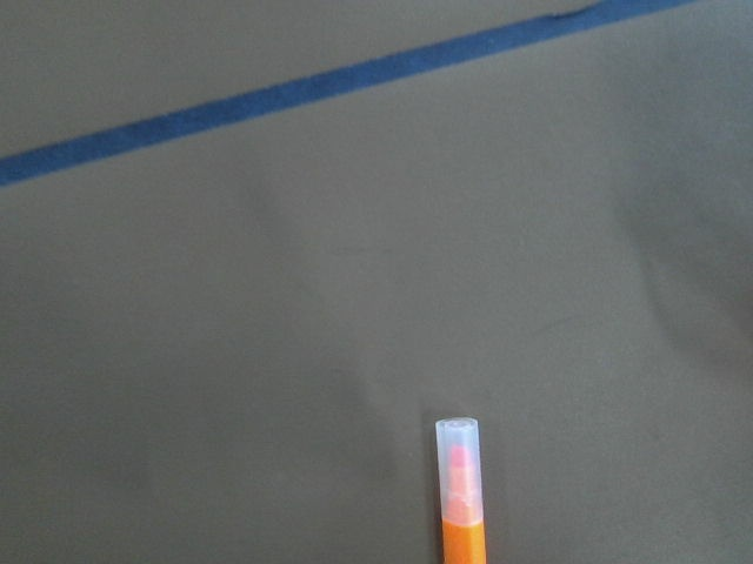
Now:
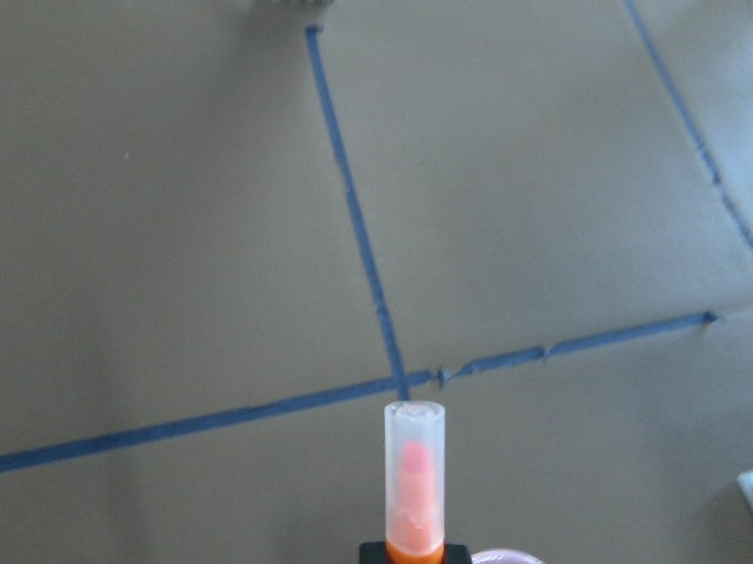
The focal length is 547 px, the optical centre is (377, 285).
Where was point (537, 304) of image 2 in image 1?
out of view
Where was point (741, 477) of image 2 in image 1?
out of view
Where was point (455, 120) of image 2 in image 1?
out of view
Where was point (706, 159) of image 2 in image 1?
out of view
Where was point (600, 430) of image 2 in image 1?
out of view
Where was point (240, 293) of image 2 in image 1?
out of view
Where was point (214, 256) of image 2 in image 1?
out of view
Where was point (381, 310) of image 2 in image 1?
out of view
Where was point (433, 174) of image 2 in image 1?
out of view
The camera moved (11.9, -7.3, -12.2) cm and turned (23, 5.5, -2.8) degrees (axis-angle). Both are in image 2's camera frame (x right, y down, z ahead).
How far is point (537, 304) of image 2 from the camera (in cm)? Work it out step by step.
Same point in image 1: out of view, so can't triangulate
Estimated depth ≈ 42.5 cm
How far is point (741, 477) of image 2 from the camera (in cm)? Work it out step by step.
Same point in image 1: out of view, so can't triangulate
Estimated depth ≈ 40.6 cm
